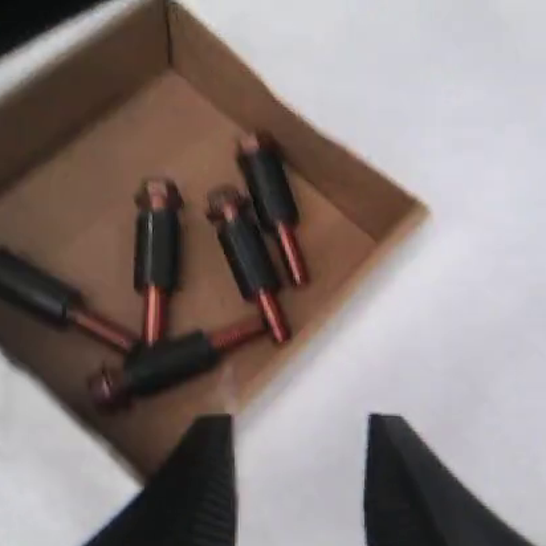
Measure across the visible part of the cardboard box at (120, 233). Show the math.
Actual size ≈ 17.8 cm
Opposite edges: (13, 359), (255, 77)
Size in pixels = √((255 − 13)² + (359 − 77)²) = 372 px
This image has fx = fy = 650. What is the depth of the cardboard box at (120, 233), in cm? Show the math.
Depth = focal length × actual size / size in pixels = 650 × 17.8 / 372 = 31.1 cm
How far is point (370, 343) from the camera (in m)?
0.298
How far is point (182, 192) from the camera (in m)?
0.339
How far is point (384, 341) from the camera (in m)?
0.299
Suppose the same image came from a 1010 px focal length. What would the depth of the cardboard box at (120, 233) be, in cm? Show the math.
Depth = focal length × actual size / size in pixels = 1010 × 17.8 / 372 = 48.3 cm
